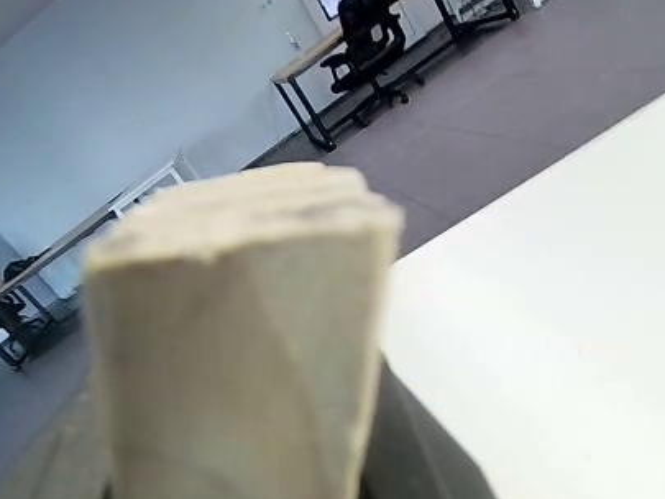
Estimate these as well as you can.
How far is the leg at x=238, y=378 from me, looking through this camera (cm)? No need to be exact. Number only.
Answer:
5
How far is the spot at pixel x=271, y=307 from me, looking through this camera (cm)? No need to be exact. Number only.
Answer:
5
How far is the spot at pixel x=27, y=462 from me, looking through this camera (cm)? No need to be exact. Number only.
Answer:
6
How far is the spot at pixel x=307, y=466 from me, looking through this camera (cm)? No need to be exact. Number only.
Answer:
6
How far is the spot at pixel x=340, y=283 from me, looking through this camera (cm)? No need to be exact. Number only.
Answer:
5
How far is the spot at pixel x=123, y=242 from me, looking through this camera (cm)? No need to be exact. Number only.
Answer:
5
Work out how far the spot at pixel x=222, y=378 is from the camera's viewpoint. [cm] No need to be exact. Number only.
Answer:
5
